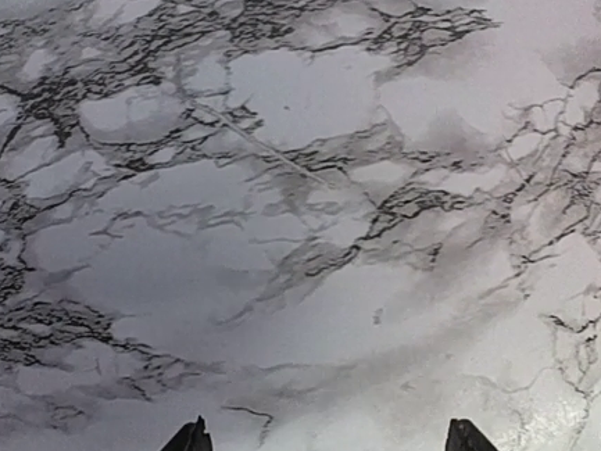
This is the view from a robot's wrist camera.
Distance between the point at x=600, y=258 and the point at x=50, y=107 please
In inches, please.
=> 9.3 in
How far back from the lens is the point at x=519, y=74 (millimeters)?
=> 187 mm
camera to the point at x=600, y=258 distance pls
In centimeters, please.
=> 17.8 cm
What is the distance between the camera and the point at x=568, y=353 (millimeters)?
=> 169 mm
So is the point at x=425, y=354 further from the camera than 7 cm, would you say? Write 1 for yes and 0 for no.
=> 1
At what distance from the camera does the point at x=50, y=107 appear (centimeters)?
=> 15.7 cm
